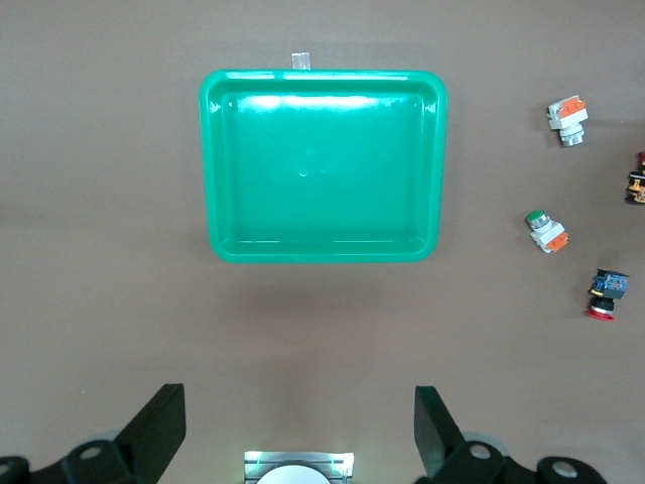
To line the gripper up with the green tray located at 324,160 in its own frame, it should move 7 millimetres to the right and 150 millimetres up.
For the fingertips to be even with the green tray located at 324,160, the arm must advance 419 millimetres.
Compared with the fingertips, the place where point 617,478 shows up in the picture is lower.
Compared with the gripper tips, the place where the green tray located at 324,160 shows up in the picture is higher.
